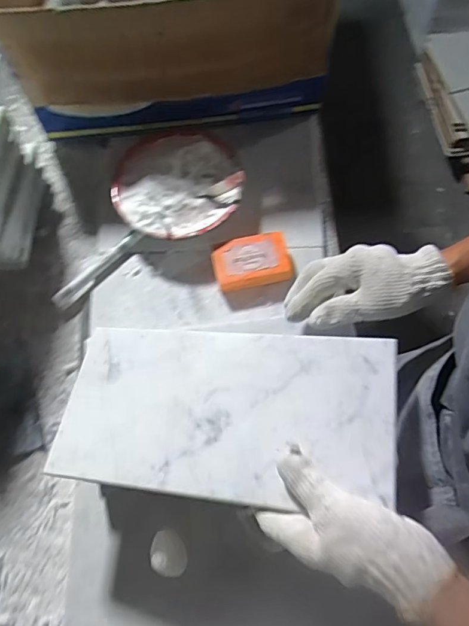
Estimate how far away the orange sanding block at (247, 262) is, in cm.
58.4
